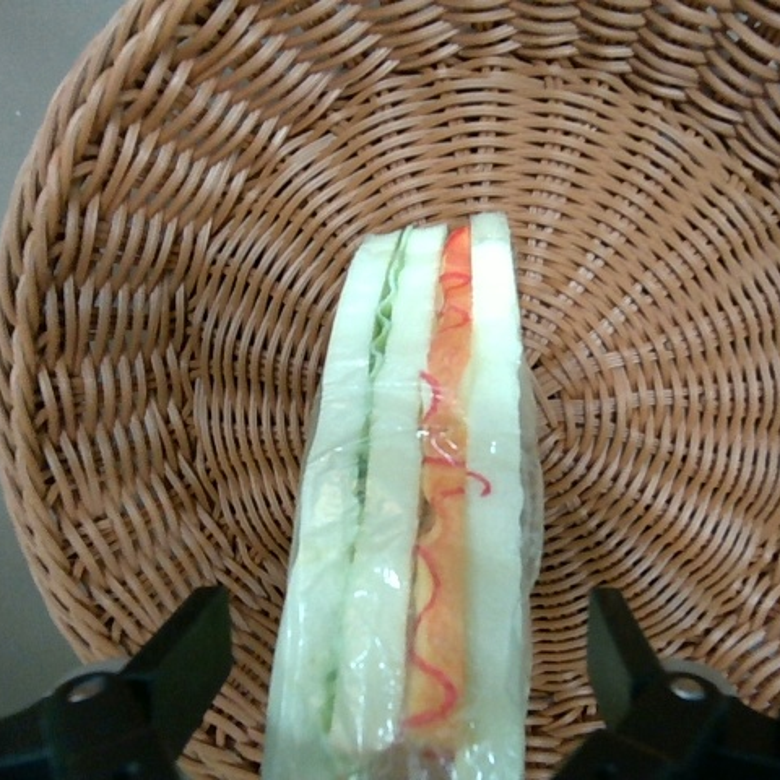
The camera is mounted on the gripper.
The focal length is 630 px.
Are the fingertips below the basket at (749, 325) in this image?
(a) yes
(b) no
a
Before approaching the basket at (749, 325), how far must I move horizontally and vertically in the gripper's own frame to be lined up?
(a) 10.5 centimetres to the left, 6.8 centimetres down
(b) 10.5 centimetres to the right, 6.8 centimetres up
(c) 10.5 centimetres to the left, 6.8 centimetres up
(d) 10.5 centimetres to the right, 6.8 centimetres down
b
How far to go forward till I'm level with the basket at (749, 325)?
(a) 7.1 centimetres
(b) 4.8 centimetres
b
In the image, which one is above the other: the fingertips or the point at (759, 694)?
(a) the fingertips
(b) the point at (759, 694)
a
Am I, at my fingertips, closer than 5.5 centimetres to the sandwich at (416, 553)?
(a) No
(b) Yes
b
